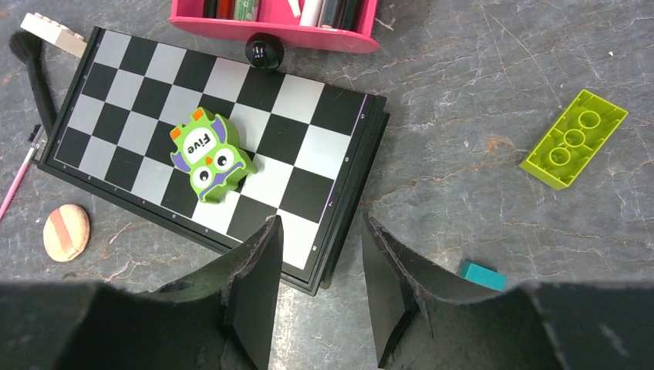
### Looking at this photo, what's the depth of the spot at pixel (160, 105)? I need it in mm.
It's about 306 millimetres away.

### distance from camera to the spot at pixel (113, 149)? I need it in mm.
The depth is 313 millimetres.

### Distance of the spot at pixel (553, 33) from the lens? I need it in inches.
I'd estimate 10.3 inches.

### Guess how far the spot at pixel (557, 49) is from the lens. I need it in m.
That's 0.259 metres.

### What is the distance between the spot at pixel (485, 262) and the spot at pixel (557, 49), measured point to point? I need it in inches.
About 6.9 inches, straight-line.

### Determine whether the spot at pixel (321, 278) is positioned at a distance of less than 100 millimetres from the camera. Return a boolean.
False

